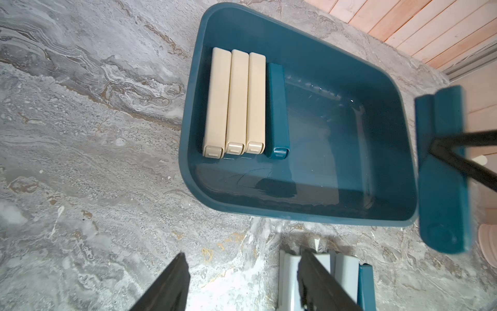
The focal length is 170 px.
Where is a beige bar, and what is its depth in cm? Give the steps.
Pixel: (214, 137)
Edges: (213, 158), (221, 49)
Apparent span = sqrt((221 - 213)**2 + (158 - 49)**2) = 109 px
Real span ~ 14.1 cm
Distance = focal length * real span / apparent span = 170 * 14.1 / 109 = 22.0 cm
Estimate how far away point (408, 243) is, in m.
0.330
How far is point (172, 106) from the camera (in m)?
0.241
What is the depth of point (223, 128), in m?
0.221
